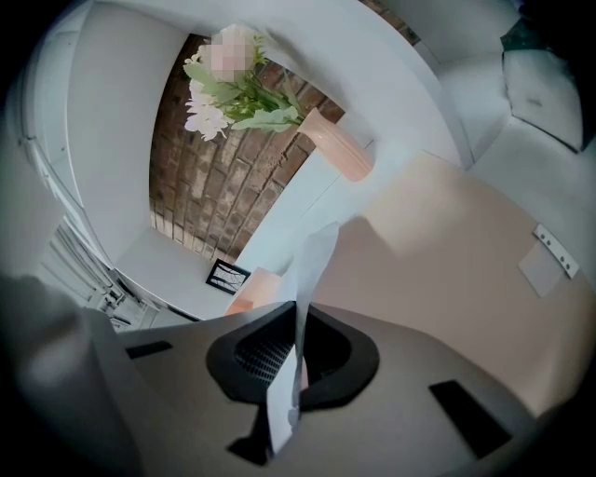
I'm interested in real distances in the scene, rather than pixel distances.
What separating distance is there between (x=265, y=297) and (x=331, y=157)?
1.031 feet

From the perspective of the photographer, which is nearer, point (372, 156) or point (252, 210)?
point (372, 156)

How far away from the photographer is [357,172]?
0.691 ft

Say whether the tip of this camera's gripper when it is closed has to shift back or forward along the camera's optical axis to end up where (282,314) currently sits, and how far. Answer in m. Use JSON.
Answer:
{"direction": "back", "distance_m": 0.018}

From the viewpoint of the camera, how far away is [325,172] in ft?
0.98

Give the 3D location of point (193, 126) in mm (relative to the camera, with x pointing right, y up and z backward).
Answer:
(-124, 127, -117)

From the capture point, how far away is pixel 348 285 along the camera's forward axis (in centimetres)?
14.8

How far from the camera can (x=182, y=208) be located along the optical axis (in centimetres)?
47.7

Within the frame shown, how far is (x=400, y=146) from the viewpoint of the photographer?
0.16 meters

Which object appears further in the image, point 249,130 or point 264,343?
point 249,130

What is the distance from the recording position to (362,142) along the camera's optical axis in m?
0.25

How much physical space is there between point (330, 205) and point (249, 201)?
0.30 m

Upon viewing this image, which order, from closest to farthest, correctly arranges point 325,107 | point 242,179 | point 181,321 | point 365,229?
1. point 365,229
2. point 325,107
3. point 242,179
4. point 181,321

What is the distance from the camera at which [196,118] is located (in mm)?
110

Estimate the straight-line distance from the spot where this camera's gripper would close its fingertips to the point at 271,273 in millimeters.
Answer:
166

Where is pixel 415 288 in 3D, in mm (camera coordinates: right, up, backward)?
(92, -43, -86)

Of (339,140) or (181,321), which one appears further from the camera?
(181,321)

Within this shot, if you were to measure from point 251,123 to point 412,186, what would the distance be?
0.635 ft

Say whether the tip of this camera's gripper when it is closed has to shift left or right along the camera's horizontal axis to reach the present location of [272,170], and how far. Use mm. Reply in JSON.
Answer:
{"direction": "left", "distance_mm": 68}

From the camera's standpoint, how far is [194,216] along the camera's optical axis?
50.4cm

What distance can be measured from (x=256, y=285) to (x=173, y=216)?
55.7 cm

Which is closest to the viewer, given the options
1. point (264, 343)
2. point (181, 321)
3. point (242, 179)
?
point (264, 343)

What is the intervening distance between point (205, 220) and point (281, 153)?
41.0cm

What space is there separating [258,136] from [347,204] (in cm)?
30.1

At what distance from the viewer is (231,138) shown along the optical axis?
323 mm

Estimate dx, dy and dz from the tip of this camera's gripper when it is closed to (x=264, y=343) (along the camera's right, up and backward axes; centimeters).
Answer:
(-1.3, -1.3, 3.7)

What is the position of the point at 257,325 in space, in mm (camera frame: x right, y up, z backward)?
(-23, -53, -70)
